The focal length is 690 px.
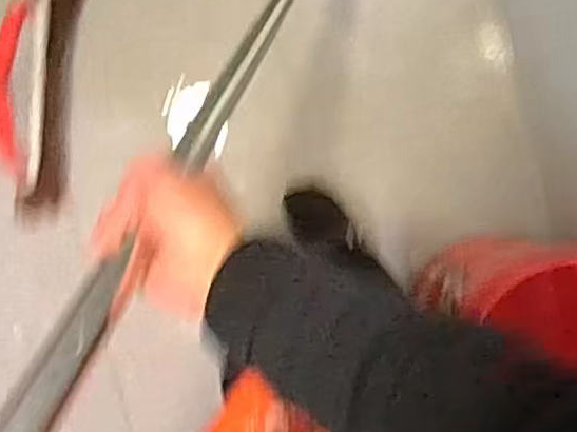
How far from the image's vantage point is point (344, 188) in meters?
1.21

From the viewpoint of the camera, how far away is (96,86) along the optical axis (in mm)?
1149

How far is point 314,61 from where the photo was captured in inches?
44.94

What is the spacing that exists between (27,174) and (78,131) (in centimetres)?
11.3

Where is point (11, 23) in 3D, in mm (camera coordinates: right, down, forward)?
(-394, -279, 1011)

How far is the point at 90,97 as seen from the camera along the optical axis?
1147 millimetres

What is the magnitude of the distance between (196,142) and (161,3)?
72.0 cm

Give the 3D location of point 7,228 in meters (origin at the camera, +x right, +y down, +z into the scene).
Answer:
(-0.491, 0.015, 1.291)

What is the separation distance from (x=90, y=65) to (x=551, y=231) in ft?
2.85

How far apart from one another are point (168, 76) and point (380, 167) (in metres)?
0.39

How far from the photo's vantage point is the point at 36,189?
43.47 inches

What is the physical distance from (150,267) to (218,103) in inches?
6.51

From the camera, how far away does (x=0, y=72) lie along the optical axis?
1.01 meters

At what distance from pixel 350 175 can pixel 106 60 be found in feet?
1.48

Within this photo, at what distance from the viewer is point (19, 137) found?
3.456ft

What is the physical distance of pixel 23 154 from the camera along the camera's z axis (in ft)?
3.50

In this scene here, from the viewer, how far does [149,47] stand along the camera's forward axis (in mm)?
1162

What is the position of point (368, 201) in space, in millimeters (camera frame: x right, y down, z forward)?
(143, -28, 1216)
